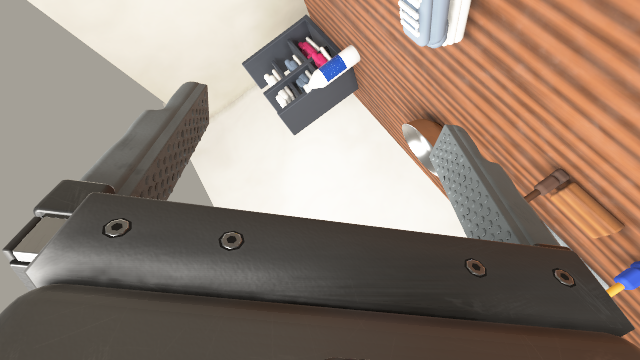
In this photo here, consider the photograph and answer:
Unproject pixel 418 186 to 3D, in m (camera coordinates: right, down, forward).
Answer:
(0.682, 0.045, 2.161)

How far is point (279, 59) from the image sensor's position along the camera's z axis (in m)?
1.940

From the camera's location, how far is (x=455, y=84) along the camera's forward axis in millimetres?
898

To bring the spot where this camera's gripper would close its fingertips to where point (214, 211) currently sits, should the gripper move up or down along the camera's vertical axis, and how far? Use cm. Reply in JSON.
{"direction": "down", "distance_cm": 3.4}

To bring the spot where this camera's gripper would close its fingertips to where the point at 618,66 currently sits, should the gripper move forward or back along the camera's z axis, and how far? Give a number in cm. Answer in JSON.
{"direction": "forward", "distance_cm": 31.8}

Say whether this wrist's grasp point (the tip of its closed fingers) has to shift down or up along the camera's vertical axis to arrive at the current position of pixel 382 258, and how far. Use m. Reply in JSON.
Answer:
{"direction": "down", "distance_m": 0.043}

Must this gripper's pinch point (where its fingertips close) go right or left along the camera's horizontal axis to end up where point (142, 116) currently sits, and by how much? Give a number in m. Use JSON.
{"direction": "left", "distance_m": 0.065}

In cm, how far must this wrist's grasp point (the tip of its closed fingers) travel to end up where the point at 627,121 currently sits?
62.1

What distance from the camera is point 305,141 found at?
8.233 ft

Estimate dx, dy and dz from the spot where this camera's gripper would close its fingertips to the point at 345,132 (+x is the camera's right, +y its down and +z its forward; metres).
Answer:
(0.196, -0.344, 2.289)

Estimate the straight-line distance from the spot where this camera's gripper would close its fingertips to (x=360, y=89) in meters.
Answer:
1.787

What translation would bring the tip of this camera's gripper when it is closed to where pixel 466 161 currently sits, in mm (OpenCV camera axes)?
(56, 20, -22)

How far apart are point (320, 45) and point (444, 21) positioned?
135.3 centimetres

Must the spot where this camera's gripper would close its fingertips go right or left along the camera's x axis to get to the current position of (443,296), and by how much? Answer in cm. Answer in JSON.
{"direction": "right", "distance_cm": 2.0}

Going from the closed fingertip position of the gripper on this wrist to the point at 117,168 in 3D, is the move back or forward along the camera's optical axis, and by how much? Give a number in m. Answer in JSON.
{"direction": "back", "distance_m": 0.064}

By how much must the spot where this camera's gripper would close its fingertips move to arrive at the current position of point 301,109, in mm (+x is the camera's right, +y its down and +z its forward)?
(-105, -360, 1566)

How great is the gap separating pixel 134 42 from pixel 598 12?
2.315 meters

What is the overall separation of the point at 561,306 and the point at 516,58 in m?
0.724

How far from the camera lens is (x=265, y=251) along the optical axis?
0.059 meters

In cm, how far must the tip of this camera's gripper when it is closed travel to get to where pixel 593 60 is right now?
57.6
